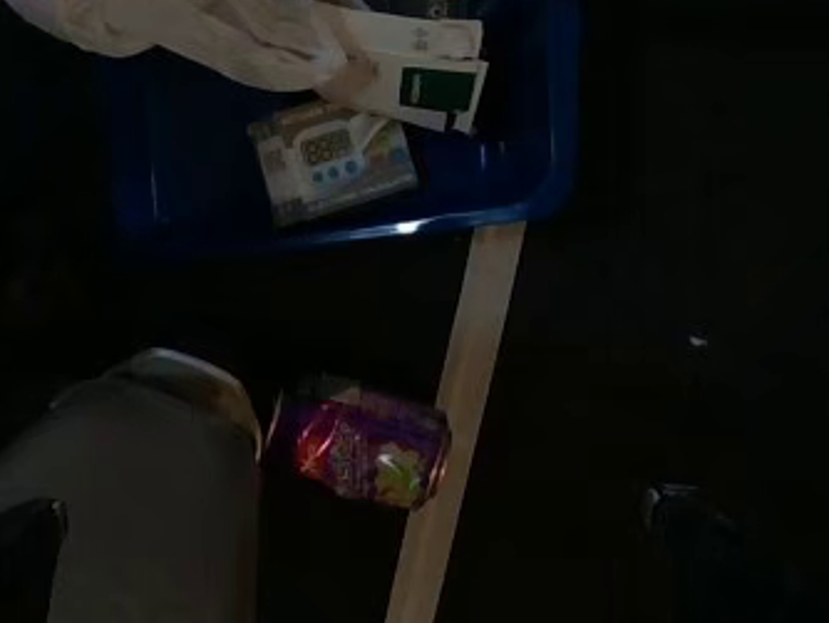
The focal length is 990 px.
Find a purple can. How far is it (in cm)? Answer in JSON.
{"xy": [358, 448], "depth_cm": 57.9}
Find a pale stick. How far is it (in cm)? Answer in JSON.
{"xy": [433, 537], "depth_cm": 63.5}
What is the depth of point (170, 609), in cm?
15.7
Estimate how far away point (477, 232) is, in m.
0.62
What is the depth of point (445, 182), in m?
0.60
